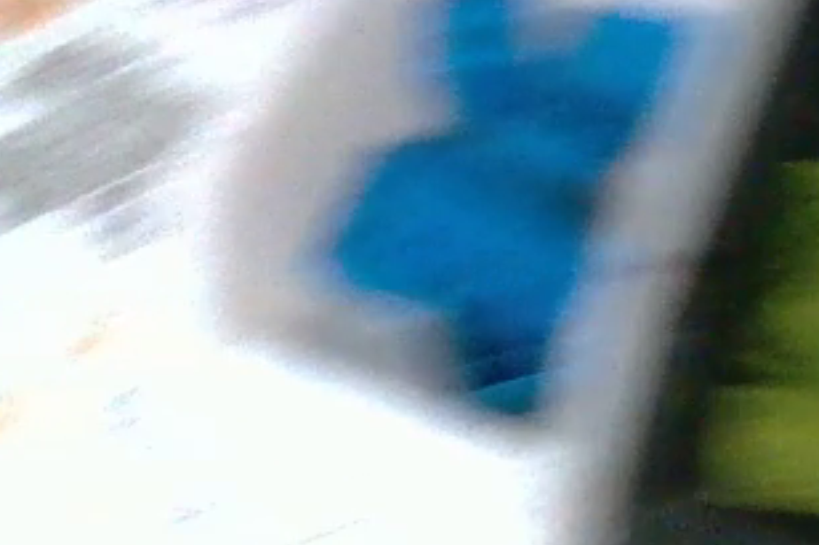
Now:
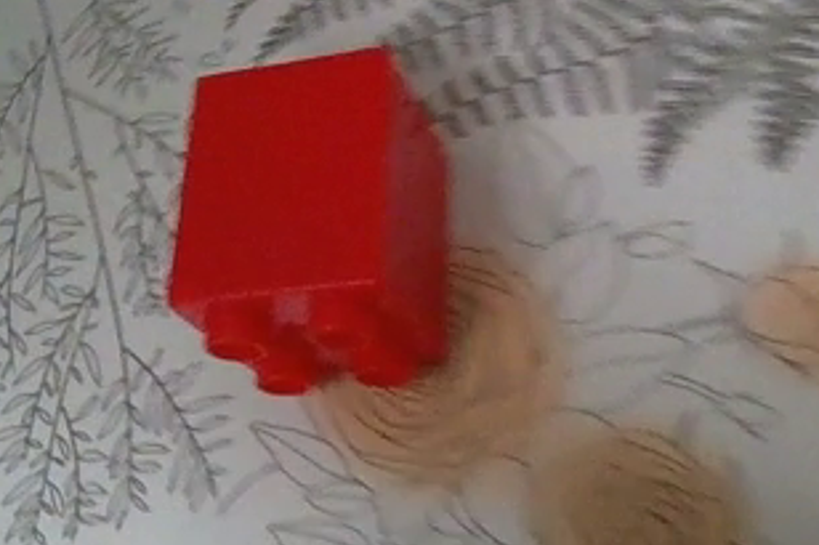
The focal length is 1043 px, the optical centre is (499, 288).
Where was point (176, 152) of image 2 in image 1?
out of view
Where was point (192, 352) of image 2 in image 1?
out of view
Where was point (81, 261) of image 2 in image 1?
out of view
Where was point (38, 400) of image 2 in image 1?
out of view
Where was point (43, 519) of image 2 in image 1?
out of view
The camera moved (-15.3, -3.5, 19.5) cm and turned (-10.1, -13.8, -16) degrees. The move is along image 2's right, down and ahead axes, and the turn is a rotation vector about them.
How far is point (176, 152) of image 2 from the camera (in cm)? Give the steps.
In image 1: out of view, so can't triangulate
Depth by eye ≈ 19.5 cm
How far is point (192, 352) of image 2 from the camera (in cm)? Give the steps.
In image 1: out of view, so can't triangulate
Depth by eye ≈ 17.6 cm
